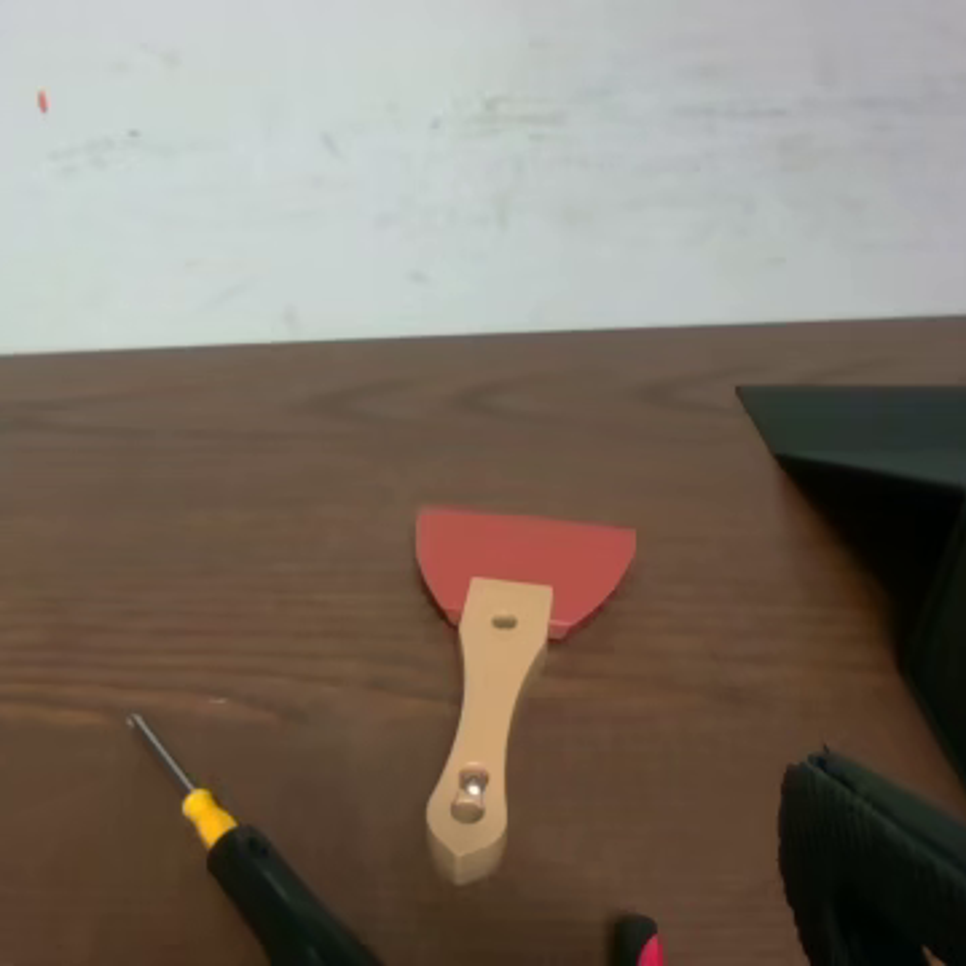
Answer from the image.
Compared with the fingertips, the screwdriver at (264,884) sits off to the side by 0.028 m left.
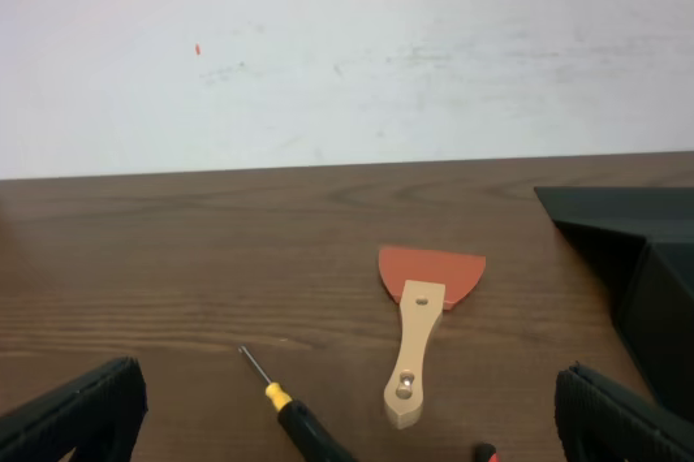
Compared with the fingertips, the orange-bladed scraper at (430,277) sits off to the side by 0.066 m right.
